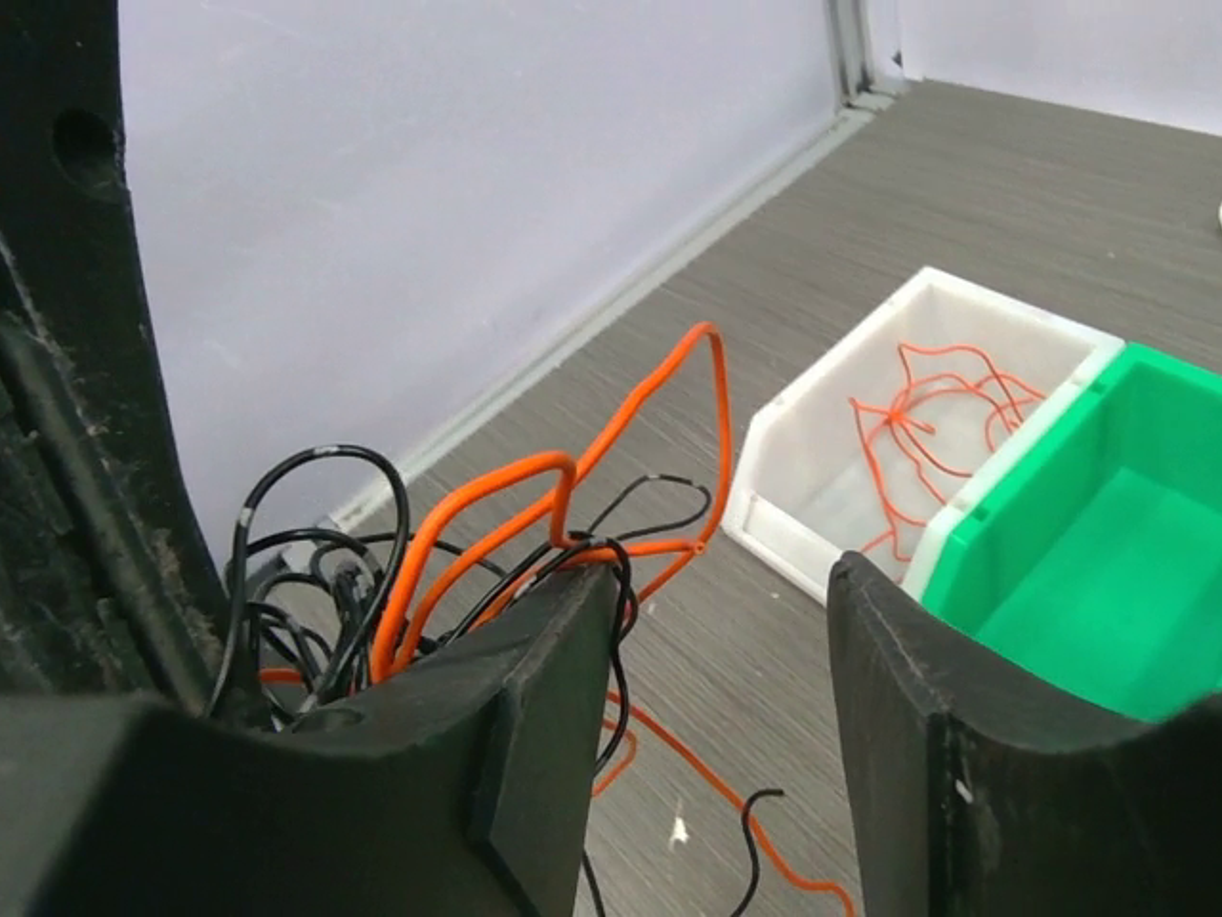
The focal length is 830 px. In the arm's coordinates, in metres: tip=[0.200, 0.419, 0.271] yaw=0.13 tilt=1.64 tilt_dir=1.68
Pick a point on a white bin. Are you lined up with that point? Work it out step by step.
White bin: pixel (936, 319)
Going straight down, the gripper lands: below the picture
Error right in the picture ≈ 0.077 m
Error up in the picture ≈ 0.290 m
Picture right, in the arm's axes = (cos(yaw), sin(yaw)) = (cos(0.13), sin(0.13)) = (0.992, 0.130)
Picture up, in the arm's axes = (-sin(yaw), cos(yaw)) = (-0.130, 0.992)
Move = error right * picture right + error up * picture up = 0.077 * (0.992, 0.130) + 0.290 * (-0.130, 0.992) = (0.039, 0.298) m
New position = tip + move = (0.200, 0.419) + (0.039, 0.298) = (0.239, 0.717) m
Distance to move = sqrt(0.039^2 + 0.298^2) = 0.301 m
Lined up (within 0.02 m)? 0.301 >= 0.02, so no
